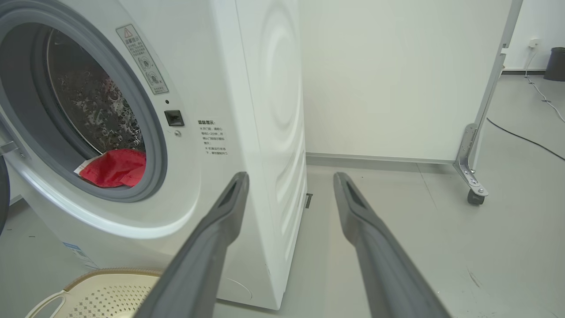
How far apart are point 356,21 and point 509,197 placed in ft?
2.717

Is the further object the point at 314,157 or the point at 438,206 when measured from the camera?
the point at 314,157

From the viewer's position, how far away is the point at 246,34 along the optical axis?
26.1cm

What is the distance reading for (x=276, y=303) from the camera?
1.579 feet

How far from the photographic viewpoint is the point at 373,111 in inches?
32.30

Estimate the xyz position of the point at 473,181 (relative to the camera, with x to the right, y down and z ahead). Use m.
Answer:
(0.696, 0.025, 0.754)

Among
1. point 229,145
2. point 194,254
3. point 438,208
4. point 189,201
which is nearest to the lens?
point 194,254

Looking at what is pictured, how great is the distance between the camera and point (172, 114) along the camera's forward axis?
0.943ft

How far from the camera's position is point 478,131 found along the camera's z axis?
765 mm

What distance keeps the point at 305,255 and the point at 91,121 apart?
2.125ft

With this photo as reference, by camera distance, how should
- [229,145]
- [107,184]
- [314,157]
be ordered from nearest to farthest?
[229,145], [107,184], [314,157]

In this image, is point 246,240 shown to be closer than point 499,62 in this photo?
Yes

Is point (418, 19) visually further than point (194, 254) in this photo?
Yes

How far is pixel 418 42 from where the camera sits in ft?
2.197

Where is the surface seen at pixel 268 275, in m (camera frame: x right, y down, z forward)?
(-0.024, 0.195, 0.417)

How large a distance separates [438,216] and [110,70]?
2.991ft

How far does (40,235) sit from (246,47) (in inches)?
44.67

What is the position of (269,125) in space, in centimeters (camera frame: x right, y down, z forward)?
(-1.9, -8.3, 36.5)

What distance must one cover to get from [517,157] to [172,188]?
1415 millimetres

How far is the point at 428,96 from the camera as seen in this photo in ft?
2.446

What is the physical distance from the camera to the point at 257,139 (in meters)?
0.314

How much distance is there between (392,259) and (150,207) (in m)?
0.449

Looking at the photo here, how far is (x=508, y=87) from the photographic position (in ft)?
6.178
